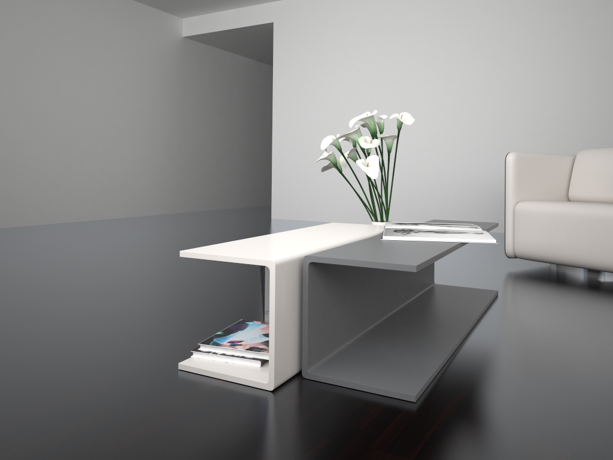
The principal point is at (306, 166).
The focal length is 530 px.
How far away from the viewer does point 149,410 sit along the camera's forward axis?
3.81ft

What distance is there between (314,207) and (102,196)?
2.31 meters

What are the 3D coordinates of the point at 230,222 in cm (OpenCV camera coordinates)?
(-80, 59, 554)

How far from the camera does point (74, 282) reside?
98.0 inches

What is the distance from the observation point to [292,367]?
134cm

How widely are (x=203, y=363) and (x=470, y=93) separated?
416 cm

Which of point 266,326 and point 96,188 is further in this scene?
point 96,188

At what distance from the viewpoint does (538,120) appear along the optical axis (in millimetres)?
4651

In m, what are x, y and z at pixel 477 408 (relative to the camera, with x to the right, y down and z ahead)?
(0.38, 0.54, 1.19)

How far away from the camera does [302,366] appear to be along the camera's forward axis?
4.44 feet

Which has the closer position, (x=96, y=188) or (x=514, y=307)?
(x=514, y=307)

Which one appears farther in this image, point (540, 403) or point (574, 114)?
point (574, 114)

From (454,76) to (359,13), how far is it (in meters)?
1.24

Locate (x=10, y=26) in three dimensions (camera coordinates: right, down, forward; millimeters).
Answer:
(-2720, -1292, 4843)

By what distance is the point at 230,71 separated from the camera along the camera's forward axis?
764 cm

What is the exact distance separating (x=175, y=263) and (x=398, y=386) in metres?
2.02

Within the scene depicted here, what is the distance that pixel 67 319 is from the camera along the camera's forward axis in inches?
73.5

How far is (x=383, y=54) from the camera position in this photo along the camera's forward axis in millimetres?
5393

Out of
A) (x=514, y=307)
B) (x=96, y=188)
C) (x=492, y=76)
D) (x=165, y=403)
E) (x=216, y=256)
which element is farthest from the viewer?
(x=96, y=188)

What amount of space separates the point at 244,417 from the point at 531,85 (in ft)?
14.2

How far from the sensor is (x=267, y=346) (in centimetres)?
144

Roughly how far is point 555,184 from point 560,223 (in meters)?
0.55

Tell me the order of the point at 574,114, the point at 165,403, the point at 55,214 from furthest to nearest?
the point at 55,214 > the point at 574,114 > the point at 165,403
